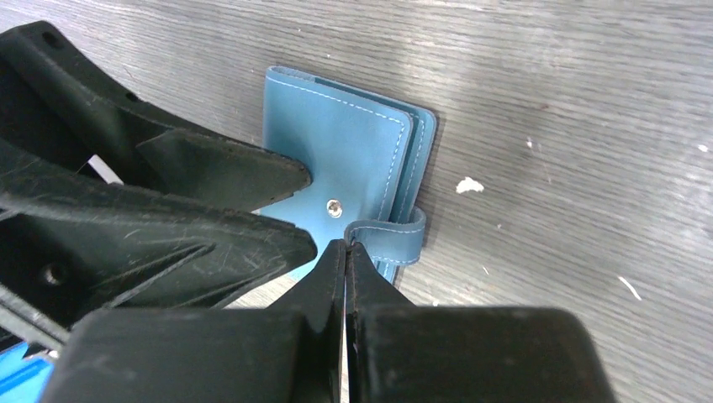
(1) I need the actual distance from pixel 276,126 to pixel 359,253, not the on-screen one. Report lengths in cm.
Solution: 7.8
(2) How big is the depth gap between pixel 250,296 and pixel 161,23? Report lengths in cm.
Solution: 5.7
(3) Check whether the distance from the camera to pixel 359,253 exceeds 9 cm. Write 1 for yes and 0 for no.
Solution: 1
(4) Which one's nearer, pixel 276,126 or pixel 470,57?
Solution: pixel 470,57
(5) How far does the camera sit from pixel 503,107? Report lengths in cm.
Solution: 12.5
(6) Does the gap between the lens and pixel 711,131 exceed 20 cm? Write 1 for yes and 0 for no.
Solution: 0
